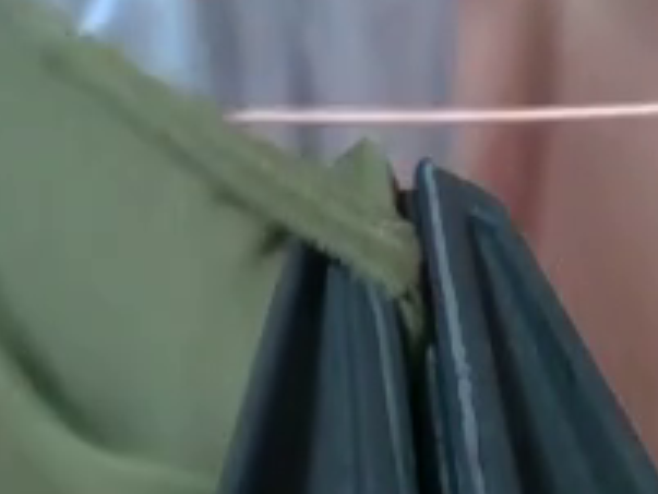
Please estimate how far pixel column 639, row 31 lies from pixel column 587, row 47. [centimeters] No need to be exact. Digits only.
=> 4
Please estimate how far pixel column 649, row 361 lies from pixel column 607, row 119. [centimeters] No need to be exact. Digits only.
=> 16
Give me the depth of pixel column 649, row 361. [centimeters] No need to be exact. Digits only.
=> 68
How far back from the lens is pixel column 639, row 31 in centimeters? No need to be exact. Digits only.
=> 61
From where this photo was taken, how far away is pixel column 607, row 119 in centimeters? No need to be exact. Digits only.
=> 65
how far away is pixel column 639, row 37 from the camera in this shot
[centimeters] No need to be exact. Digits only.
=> 62
